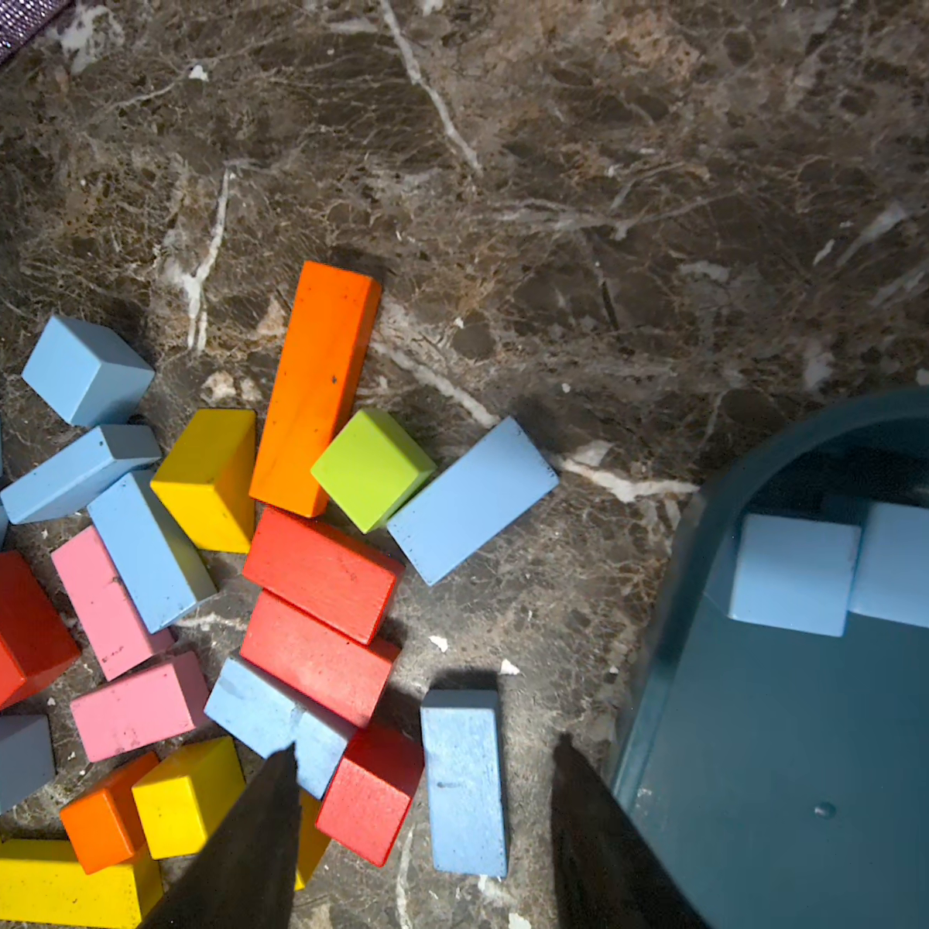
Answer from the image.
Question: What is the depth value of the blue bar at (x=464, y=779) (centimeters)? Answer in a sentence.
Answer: In camera coordinates, the blue bar at (x=464, y=779) has a depth of 19.5 cm.

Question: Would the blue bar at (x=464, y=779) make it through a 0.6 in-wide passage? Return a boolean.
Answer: false

